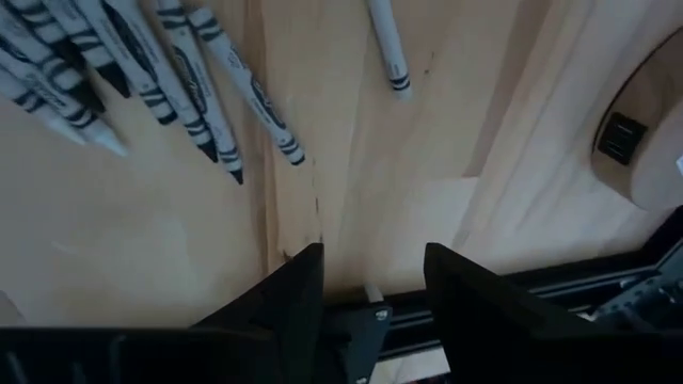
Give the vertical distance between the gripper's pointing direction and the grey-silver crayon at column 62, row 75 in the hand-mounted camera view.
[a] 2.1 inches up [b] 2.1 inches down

[a]

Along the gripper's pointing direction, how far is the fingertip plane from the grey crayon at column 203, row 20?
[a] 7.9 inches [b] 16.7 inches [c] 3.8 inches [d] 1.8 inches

[d]

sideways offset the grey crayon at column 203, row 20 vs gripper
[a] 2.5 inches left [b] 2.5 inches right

[a]

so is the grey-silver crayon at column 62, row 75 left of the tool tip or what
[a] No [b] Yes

[b]

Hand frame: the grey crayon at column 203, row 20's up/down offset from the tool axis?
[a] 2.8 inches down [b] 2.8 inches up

[b]

